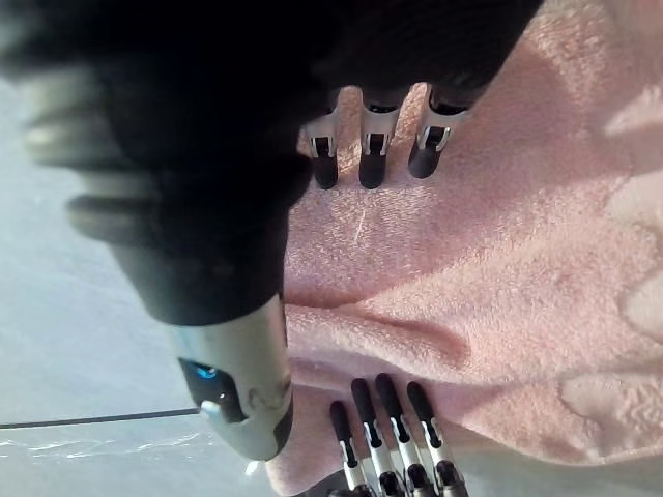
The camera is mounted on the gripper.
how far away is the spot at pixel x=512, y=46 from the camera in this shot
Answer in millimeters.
Close to 65mm.
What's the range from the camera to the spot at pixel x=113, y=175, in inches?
I'd say 1.8in.
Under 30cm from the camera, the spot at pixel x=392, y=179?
yes
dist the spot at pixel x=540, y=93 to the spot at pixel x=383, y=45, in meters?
Best guess: 0.131m.
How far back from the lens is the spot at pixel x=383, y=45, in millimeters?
Approximately 54mm.
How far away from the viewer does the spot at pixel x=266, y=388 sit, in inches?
Looks like 2.9in.
